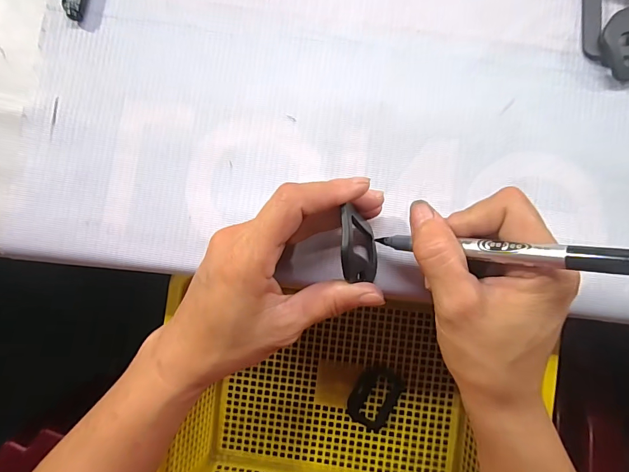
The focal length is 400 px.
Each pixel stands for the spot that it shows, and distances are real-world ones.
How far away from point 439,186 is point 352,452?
11.87 inches

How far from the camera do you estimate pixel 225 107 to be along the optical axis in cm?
25.5

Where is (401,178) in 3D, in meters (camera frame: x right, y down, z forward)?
(0.055, -0.036, 0.252)

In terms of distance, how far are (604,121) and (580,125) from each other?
0.015 m

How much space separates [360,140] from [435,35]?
0.272 ft

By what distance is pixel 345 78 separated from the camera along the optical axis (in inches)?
10.15

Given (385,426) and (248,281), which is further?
(385,426)

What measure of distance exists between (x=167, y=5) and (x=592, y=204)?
0.302 m

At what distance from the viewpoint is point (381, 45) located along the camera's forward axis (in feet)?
0.844

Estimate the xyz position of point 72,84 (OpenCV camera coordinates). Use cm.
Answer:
(-15.9, -9.9, 25.4)

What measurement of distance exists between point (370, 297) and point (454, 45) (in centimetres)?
17.4

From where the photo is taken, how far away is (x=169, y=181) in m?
0.252

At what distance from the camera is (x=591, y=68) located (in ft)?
0.842

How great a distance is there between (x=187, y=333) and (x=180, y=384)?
0.029 metres

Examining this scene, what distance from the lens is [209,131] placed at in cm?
25.4

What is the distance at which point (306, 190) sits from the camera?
187mm

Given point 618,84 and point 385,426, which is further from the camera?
point 385,426

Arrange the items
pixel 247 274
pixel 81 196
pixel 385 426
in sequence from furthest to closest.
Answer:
pixel 385 426
pixel 81 196
pixel 247 274

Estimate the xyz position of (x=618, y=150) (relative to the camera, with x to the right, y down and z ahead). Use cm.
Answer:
(19.1, -5.4, 25.6)

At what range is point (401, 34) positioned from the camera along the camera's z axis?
0.843ft

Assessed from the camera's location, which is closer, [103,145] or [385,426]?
[103,145]

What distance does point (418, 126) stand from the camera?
25.4cm

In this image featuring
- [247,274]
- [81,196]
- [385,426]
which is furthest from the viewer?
[385,426]
